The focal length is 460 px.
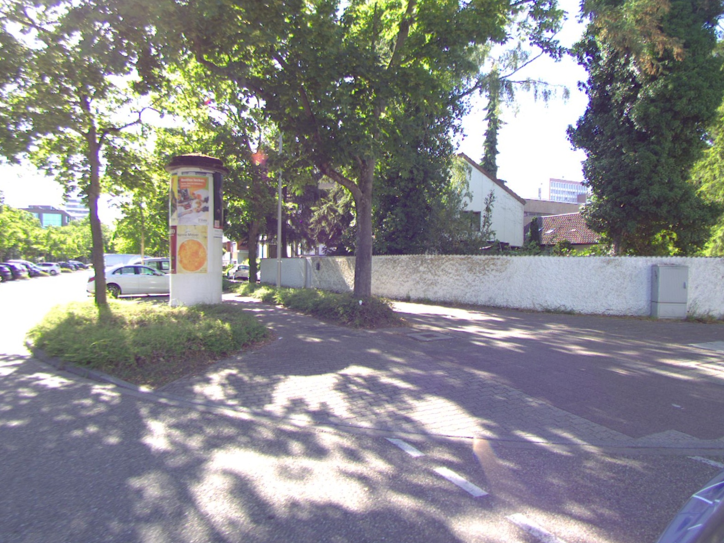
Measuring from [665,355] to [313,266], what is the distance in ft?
56.1

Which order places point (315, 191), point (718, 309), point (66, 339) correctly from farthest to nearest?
1. point (315, 191)
2. point (718, 309)
3. point (66, 339)

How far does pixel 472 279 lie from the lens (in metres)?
14.6

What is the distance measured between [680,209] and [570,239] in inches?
886

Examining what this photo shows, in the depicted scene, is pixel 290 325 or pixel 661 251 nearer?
pixel 290 325

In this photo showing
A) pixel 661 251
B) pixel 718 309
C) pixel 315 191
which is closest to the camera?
pixel 718 309

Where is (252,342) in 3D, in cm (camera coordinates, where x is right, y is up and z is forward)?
(-194, -121, 805)

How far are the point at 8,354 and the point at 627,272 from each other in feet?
47.4

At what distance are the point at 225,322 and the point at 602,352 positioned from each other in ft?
21.0

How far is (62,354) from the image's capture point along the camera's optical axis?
6528 millimetres

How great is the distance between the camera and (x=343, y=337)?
8623 millimetres

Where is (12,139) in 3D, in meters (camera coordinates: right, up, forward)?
(-7.04, 2.56, 8.88)

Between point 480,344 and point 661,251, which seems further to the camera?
point 661,251

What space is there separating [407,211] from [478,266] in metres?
3.72

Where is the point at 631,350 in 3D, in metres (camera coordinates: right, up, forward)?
(4.50, -1.28, 7.97)

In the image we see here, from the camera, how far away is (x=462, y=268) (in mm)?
14748

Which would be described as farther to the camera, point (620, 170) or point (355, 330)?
point (620, 170)

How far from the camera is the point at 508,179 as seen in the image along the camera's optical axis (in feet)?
120

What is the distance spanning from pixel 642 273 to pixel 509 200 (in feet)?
64.1

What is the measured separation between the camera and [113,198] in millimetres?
21907

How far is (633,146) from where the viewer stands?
13.6 m

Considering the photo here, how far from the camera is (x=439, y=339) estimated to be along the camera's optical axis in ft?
28.2

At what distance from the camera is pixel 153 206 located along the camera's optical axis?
64.0 ft
